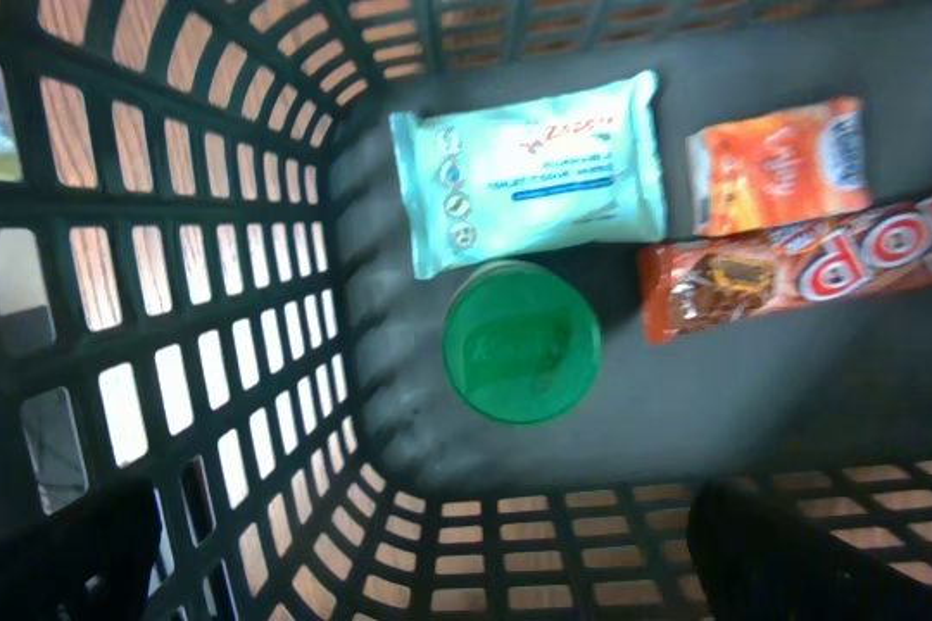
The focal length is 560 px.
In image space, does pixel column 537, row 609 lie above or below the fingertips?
below
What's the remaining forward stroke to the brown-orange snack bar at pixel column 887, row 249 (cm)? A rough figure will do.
~19 centimetres
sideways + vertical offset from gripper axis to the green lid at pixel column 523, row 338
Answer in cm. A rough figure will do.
4 centimetres right; 4 centimetres down
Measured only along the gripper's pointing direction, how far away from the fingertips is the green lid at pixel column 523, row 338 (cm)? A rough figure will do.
~13 centimetres
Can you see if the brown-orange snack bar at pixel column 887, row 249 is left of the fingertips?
no
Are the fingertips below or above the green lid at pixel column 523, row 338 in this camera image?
below
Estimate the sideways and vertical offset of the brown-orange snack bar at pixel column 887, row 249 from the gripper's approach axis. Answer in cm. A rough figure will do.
23 centimetres right; 2 centimetres down
